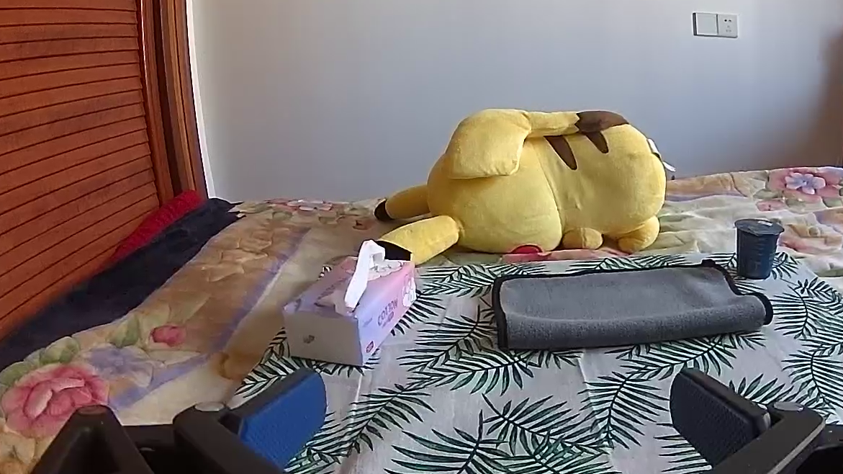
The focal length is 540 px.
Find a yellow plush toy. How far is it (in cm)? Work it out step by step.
Position in the image: (541, 190)
Opposite edges: (427, 181), (666, 181)
Size in pixels = 666 − 427 = 239 px
Actual size ≈ 36.7 cm
Depth = focal length × actual size ÷ size in pixels = 540 × 36.7 ÷ 239 = 82.9 cm
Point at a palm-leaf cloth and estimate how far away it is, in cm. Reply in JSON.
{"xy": [497, 421], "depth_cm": 39.8}
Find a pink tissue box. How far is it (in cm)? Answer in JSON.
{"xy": [353, 309], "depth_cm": 47.2}
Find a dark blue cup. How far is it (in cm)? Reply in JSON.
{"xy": [756, 248], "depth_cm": 61.5}
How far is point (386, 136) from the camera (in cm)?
175.3
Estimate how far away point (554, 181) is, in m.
0.80
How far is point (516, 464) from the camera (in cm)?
35.1
